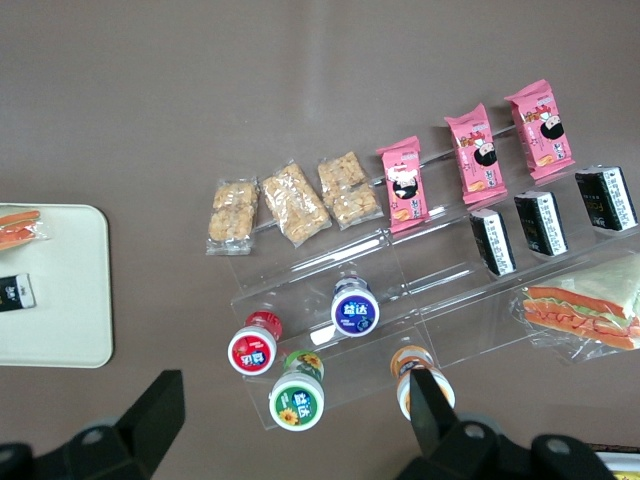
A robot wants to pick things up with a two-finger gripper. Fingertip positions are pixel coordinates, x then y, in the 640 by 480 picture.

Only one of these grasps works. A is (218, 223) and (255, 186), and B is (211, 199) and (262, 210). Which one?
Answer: B

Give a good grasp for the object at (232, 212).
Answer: [[207, 214], [262, 218]]

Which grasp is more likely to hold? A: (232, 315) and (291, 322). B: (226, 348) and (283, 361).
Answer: B

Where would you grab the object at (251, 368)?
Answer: [[229, 328], [283, 357]]

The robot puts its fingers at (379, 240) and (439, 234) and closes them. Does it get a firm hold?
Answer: No

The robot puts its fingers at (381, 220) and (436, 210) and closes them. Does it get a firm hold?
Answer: Yes

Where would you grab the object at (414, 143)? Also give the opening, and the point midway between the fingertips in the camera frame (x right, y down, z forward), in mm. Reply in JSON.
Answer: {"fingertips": [[378, 194], [425, 185]], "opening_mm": 68, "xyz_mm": [110, -72, 550]}

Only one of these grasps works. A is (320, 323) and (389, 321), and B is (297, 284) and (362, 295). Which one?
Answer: A

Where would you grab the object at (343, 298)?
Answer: [[323, 310], [384, 301]]

